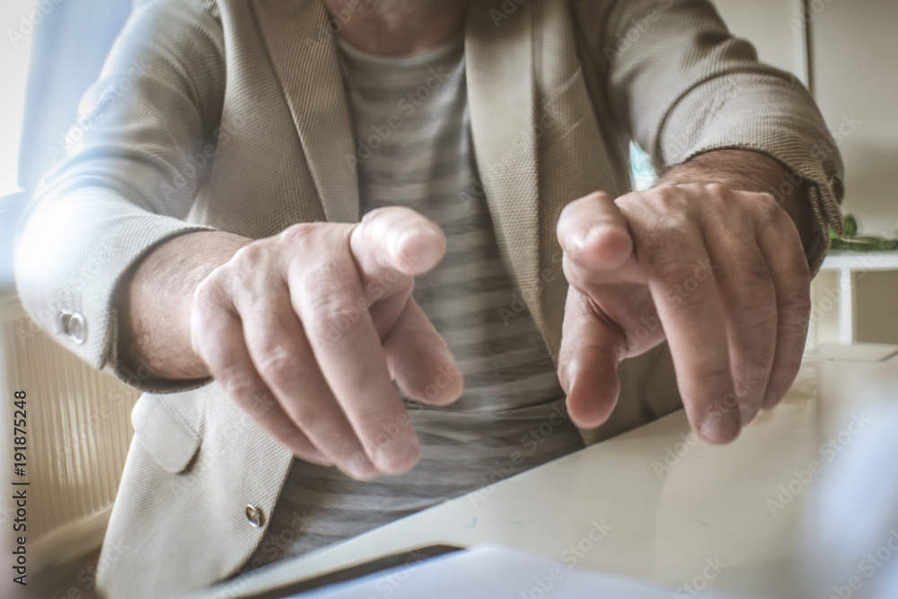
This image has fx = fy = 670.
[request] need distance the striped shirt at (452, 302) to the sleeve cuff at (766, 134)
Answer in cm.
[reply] 29.3 centimetres
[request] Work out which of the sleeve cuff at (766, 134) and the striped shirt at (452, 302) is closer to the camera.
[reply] The sleeve cuff
